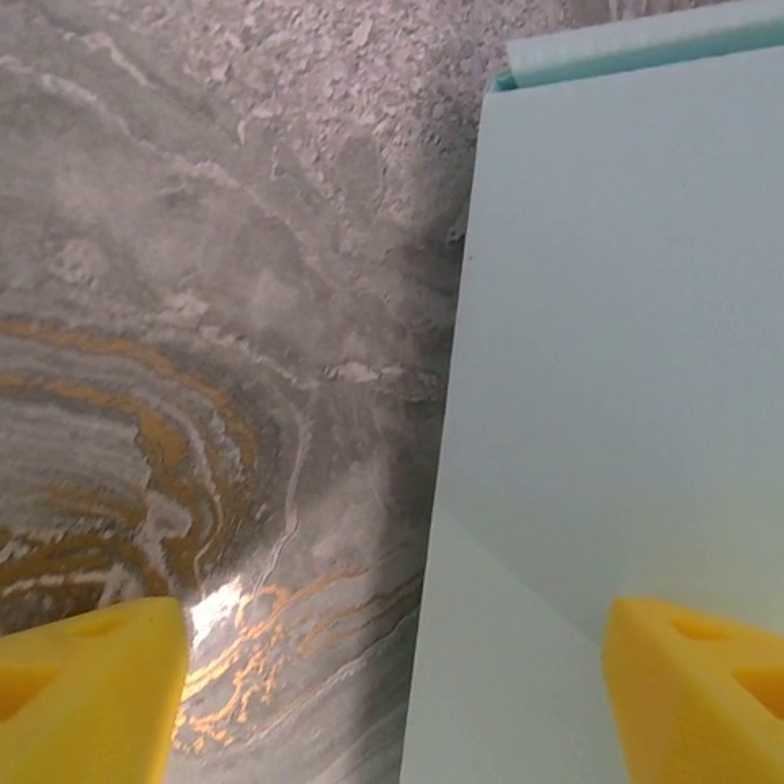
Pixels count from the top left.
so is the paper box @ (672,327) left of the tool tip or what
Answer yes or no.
no
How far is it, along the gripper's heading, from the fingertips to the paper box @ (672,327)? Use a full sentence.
To be level with the paper box @ (672,327), the gripper must still advance 21mm.
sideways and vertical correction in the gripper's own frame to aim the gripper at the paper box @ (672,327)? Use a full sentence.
The alignment correction needed for the paper box @ (672,327) in the tool frame is 41mm right and 40mm up.
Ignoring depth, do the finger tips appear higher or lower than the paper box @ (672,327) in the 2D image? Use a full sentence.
The finger tips are lower in the 2D image.
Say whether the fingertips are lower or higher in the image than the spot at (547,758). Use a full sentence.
In the image, the fingertips appear higher than the spot at (547,758).
